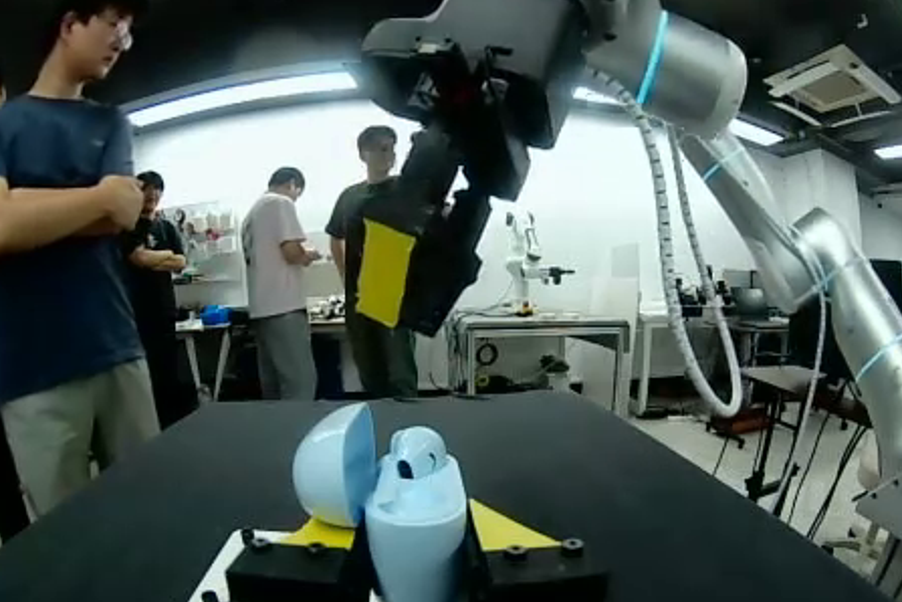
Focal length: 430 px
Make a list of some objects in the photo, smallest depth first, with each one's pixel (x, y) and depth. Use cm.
1. computer monitor: [749, 302], 215.6 cm
2. white workbench: [471, 328], 232.6 cm
3. white workbench: [186, 332], 252.4 cm
4. white workbench: [747, 334], 258.7 cm

